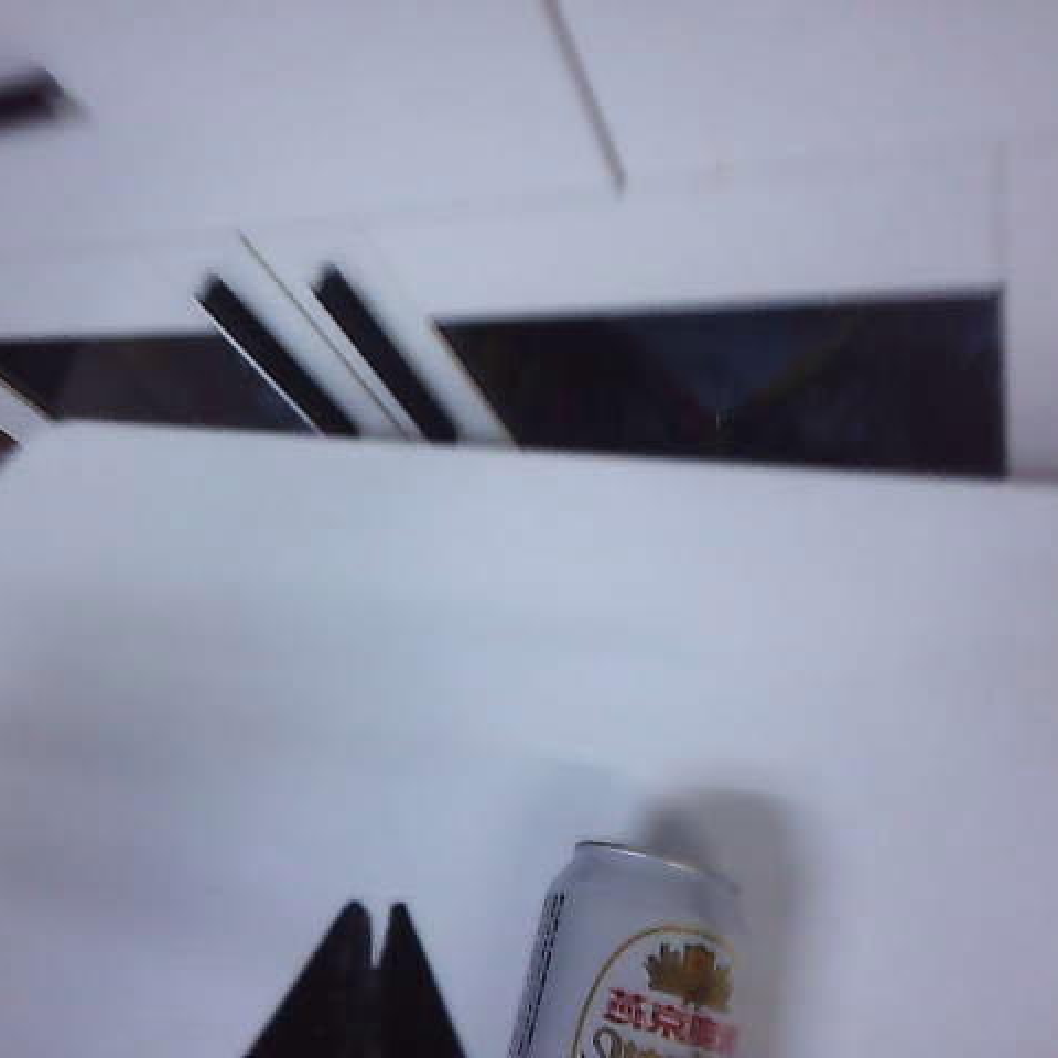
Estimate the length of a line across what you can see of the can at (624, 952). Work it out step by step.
Physical size ≈ 5.9 cm
Opposite edges: (534, 948), (736, 957)
Size in the image = √((736 - 534)² + (957 - 948)²) = 202 px
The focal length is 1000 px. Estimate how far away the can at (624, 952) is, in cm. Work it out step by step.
Depth = focal length × physical size / size in the image = 1000 × 5.9 / 202 = 29.2 cm
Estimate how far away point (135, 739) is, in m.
0.497
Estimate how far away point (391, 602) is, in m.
0.473
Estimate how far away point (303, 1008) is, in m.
0.080
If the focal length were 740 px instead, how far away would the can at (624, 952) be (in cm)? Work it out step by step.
Depth = focal length × physical size / size in the image = 740 × 5.9 / 202 = 21.6 cm
